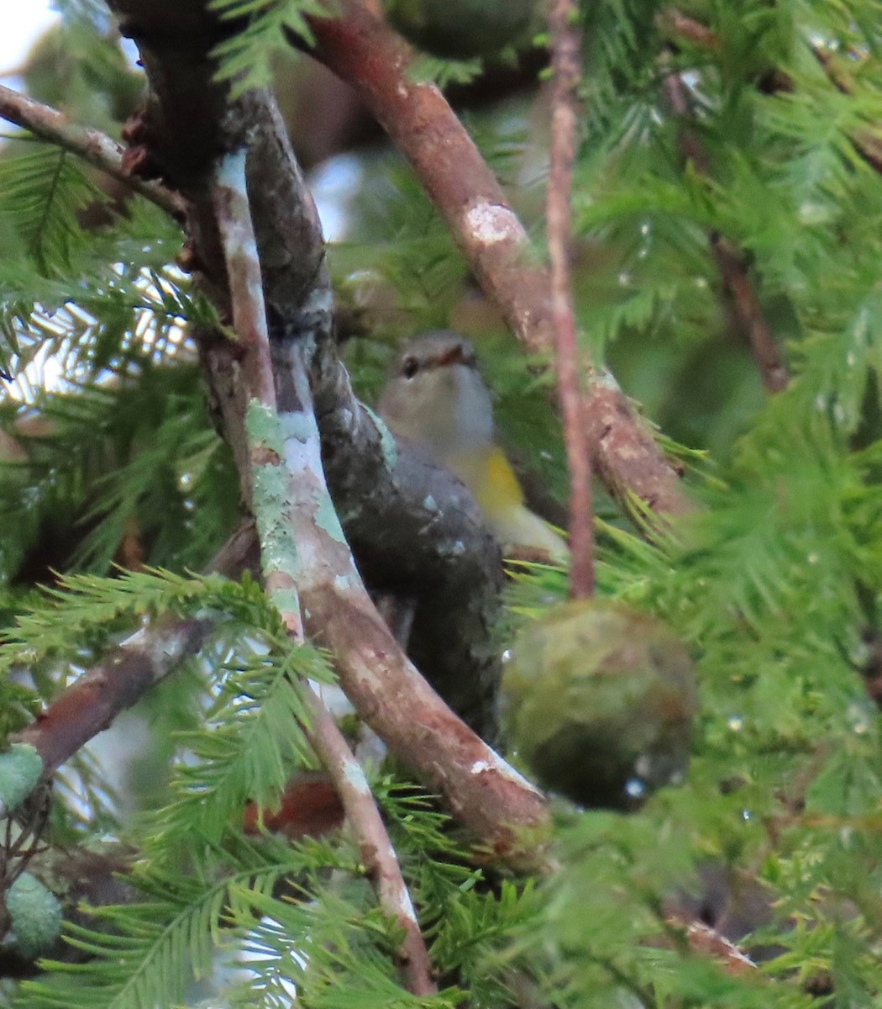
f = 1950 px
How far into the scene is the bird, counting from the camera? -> roughly 43.0 cm
